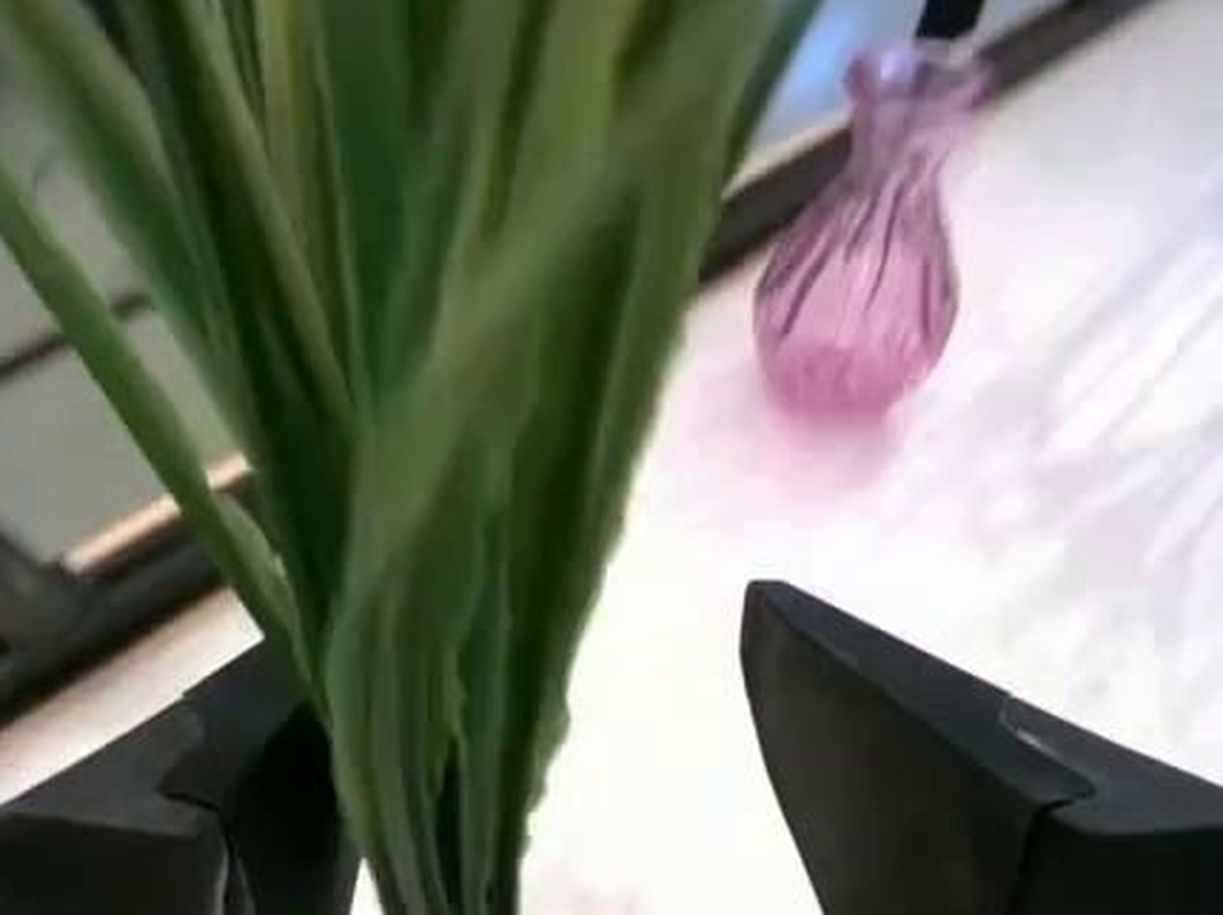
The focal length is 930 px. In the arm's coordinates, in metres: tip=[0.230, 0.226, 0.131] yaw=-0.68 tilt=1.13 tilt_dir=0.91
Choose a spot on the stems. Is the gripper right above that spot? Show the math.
Stems: at (386, 773)
Where the gripper would land: below the image
Offset right in the image ~ -0.017 m
Offset up in the image ~ -0.029 m (measured in the arm's xy plane; from this camera angle, the point appears above the landing spot)
Image right, in the arm's axes = (cos(yaw), sin(yaw)) = (cos(-0.68), sin(-0.68)) = (0.778, -0.629)
Image up, in the arm's axes = (-sin(yaw), cos(yaw)) = (0.629, 0.778)
Move = offset right * image right + offset up * image up = -0.017 * (0.778, -0.629) + (-0.029) * (0.629, 0.778) = (-0.031, -0.012) m
Target = tip + move = (0.230, 0.226) + (-0.031, -0.012) = (0.199, 0.214) m
Length of the move = sqrt((-0.031)**2 + (-0.012)**2) = 0.033 m
Lined up (within 0.02 m)? 0.033 >= 0.02, so no
